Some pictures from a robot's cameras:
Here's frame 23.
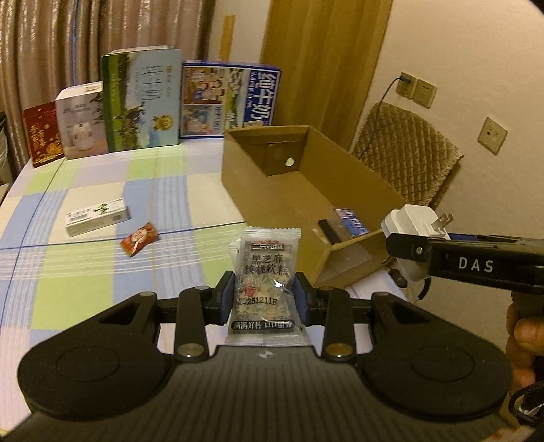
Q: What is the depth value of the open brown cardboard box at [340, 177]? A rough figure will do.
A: about 52cm
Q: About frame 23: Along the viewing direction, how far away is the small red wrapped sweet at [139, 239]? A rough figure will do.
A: about 39cm
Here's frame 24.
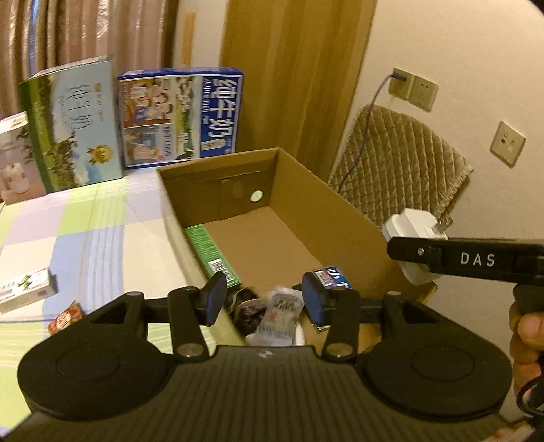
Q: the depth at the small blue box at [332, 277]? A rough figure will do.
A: about 34cm
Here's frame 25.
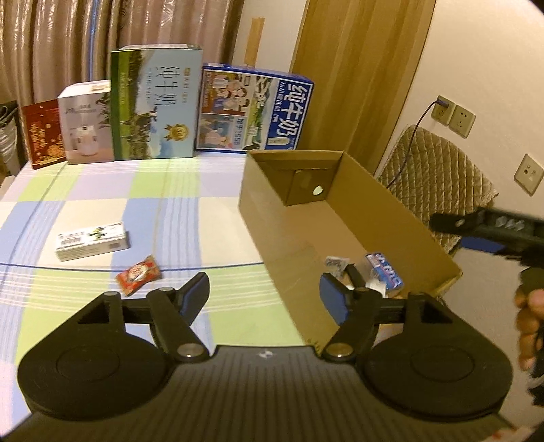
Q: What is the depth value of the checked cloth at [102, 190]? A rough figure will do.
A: about 45cm
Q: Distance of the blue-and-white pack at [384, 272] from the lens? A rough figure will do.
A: about 38cm
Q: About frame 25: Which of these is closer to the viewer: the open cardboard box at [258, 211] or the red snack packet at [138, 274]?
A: the red snack packet
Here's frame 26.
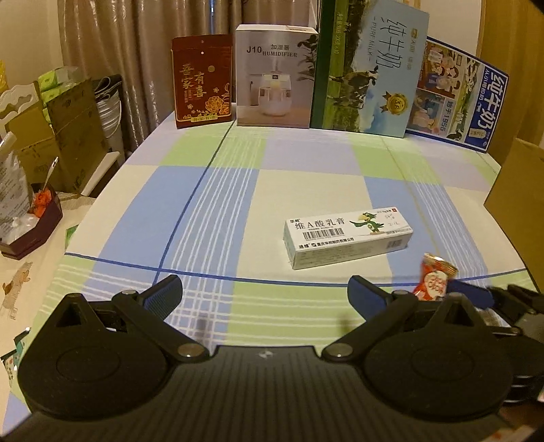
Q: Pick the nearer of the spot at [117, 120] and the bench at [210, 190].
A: the bench at [210, 190]
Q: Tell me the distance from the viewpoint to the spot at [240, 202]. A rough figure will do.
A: about 29cm
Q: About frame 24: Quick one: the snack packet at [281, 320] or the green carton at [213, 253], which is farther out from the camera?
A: the green carton
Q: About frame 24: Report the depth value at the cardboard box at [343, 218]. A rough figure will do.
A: about 34cm
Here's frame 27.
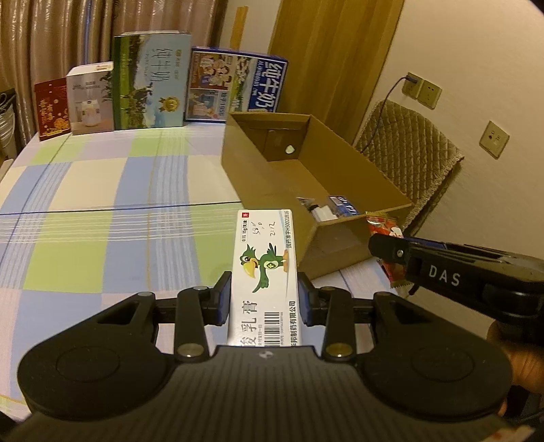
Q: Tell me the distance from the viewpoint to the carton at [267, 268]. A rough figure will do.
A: about 15cm
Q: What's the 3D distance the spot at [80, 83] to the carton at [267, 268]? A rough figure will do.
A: about 67cm
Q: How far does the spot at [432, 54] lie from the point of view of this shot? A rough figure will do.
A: about 62cm
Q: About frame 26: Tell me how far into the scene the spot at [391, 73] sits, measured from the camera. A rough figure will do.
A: about 36cm
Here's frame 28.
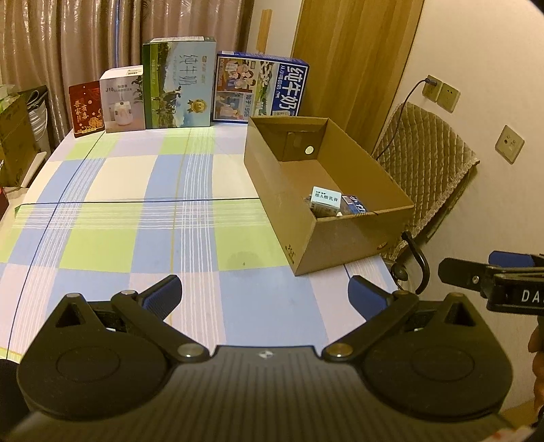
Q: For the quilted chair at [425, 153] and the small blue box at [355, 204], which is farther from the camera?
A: the quilted chair
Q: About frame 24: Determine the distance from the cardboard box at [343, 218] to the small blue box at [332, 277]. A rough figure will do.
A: about 9cm
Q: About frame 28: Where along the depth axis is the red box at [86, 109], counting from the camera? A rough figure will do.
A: about 57cm
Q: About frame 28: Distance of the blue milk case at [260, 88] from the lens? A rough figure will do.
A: about 71cm
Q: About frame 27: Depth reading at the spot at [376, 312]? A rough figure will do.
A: about 8cm
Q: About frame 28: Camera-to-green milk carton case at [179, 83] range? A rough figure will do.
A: about 61cm
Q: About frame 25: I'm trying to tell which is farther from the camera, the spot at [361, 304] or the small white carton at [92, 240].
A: the small white carton at [92, 240]
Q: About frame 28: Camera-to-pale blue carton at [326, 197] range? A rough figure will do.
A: about 33cm
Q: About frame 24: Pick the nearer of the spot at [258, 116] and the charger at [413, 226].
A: the charger at [413, 226]
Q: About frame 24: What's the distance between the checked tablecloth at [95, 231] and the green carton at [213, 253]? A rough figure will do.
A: about 24cm
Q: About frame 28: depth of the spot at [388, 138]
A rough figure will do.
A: about 91cm
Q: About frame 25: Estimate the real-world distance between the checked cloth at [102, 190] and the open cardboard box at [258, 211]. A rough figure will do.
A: about 34cm
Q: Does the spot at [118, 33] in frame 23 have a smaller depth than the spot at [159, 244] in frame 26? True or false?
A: false
